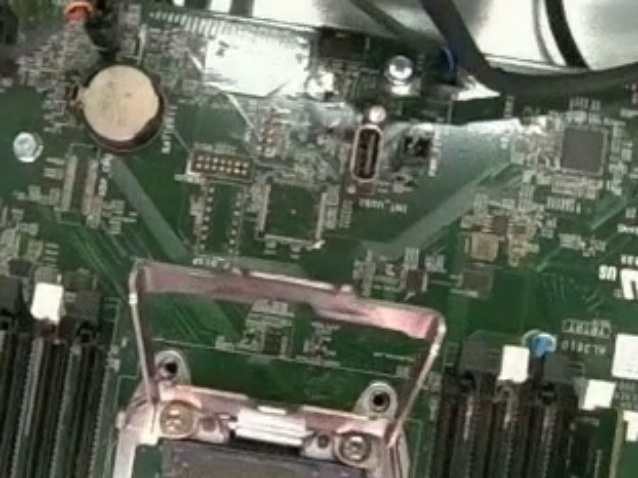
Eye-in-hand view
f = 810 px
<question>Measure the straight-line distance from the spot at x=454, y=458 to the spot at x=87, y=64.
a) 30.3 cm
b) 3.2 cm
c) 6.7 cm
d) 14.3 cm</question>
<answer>d</answer>
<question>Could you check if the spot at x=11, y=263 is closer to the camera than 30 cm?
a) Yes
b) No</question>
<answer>a</answer>
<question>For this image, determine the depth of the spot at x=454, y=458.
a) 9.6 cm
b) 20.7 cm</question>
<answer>b</answer>
